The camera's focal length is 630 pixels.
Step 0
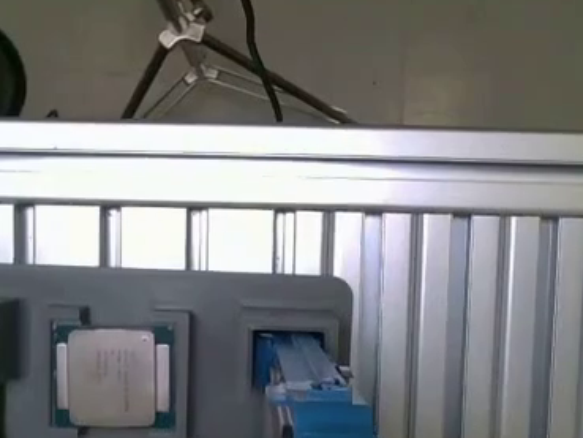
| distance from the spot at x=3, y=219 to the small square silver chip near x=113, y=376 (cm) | 9.0 |
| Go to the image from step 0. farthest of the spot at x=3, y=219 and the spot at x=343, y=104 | spot at x=343, y=104 |
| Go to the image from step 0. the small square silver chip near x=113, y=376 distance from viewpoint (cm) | 25.7 |
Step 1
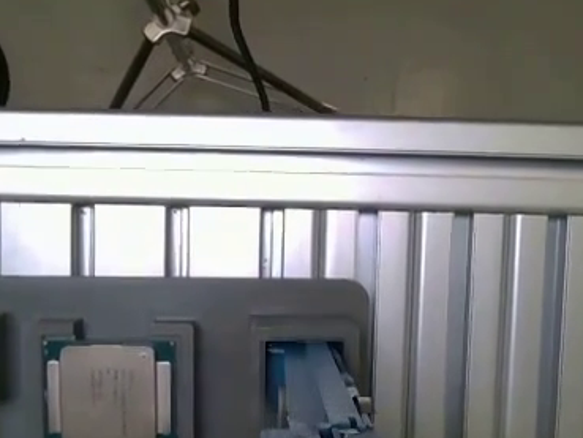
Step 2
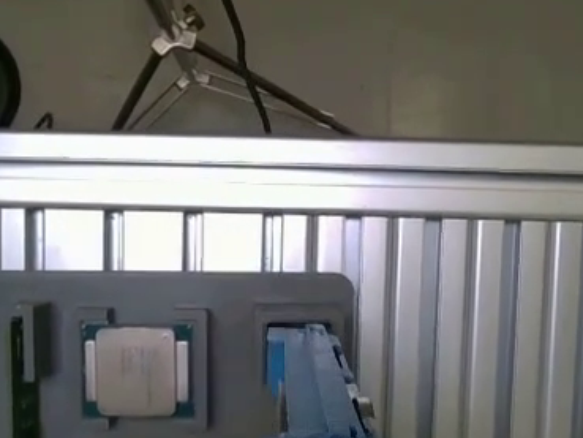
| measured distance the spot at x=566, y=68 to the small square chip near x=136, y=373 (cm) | 110.4 |
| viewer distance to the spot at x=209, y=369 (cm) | 29.9 |
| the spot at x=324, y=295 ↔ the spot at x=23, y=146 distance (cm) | 16.6 |
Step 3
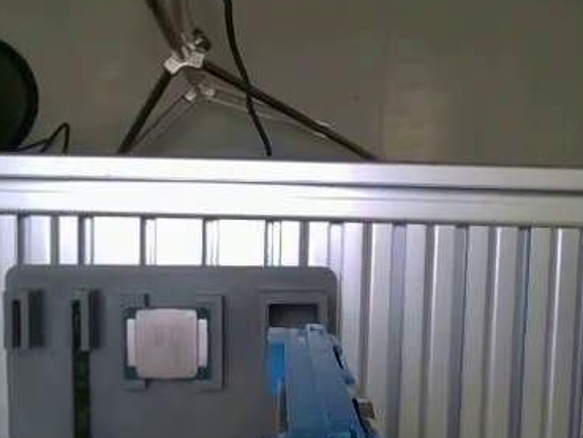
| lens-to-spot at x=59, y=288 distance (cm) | 37.9 |
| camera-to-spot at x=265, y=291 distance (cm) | 38.0 |
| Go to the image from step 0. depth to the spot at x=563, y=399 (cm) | 28.3 |
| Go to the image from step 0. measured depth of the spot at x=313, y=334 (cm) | 26.1 |
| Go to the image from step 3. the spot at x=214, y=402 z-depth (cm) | 38.2 |
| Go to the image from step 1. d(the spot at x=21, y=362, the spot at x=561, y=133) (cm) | 24.3 |
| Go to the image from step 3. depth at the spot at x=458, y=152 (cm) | 123.9 |
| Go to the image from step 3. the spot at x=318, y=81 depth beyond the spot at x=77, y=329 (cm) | 87.3 |
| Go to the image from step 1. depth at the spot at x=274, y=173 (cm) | 26.5 |
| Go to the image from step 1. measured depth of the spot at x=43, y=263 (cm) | 25.7 |
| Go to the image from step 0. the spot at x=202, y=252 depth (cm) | 28.4 |
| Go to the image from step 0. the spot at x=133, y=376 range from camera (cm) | 25.8 |
